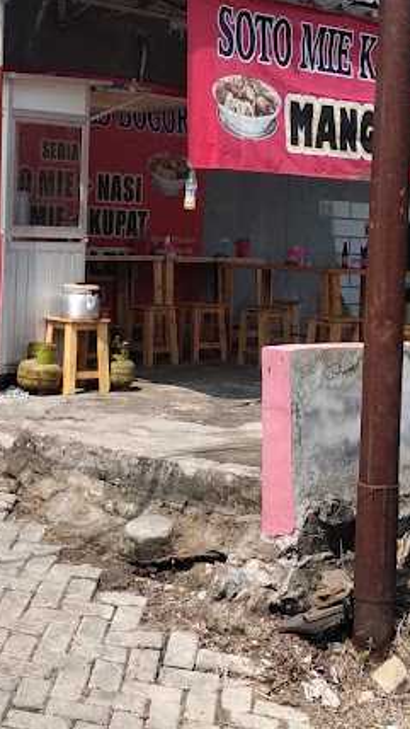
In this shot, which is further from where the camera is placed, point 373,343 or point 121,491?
point 121,491

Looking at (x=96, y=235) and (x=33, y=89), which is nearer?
(x=33, y=89)

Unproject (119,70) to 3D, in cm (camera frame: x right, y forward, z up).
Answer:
(-88, 1147, 303)

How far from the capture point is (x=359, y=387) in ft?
19.2

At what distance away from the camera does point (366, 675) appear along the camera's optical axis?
5317 mm

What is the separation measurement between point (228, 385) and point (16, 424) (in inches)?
111

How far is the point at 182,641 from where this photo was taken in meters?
5.33

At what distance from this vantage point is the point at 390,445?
5349 mm

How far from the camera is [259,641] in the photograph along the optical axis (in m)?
5.38

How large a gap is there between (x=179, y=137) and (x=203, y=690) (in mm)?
7879

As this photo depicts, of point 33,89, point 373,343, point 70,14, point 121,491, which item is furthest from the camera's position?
point 70,14

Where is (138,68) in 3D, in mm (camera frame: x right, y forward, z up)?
(-696, 11654, 3098)

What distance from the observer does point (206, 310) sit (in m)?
11.8

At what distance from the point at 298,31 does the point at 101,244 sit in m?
3.26

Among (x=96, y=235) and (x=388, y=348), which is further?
(x=96, y=235)

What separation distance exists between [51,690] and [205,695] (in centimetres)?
66

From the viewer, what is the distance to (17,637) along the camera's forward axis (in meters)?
5.09

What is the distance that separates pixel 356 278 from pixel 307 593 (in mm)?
8532

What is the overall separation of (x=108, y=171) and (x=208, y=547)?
615cm

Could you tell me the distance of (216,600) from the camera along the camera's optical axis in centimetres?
564

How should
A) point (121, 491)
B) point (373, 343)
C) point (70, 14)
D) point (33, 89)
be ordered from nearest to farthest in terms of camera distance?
1. point (373, 343)
2. point (121, 491)
3. point (33, 89)
4. point (70, 14)

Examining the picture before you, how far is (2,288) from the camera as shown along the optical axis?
28.3 feet

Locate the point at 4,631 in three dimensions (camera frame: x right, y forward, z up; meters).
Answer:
(-0.89, 5.13, -1.17)
